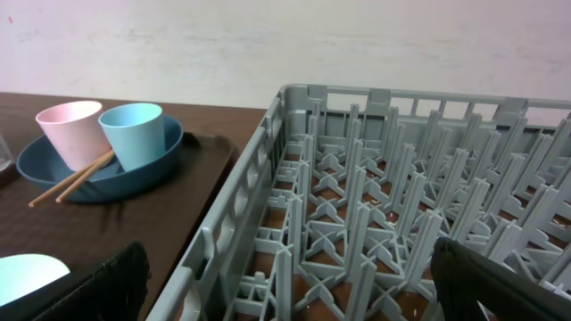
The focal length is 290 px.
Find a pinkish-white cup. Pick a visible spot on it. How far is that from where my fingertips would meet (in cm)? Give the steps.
Where the fingertips would meet: pixel (282, 265), depth ≈ 9.5 cm
Pinkish-white cup: pixel (68, 121), depth ≈ 35.1 cm
Forward = object depth − fingertip depth = 35.1 − 9.5 = 25.6 cm
Right of the fingertips ≈ -26.3 cm
Down from the fingertips ≈ -8.1 cm
Total distance = √(forward² + right² + down²) = √(25.6² + (-26.3)² + (-8.1)²) = 37.6 cm
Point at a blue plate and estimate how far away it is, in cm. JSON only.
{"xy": [113, 184], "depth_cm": 33.7}
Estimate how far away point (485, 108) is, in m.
0.483
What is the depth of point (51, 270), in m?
0.224
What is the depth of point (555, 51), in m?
0.486
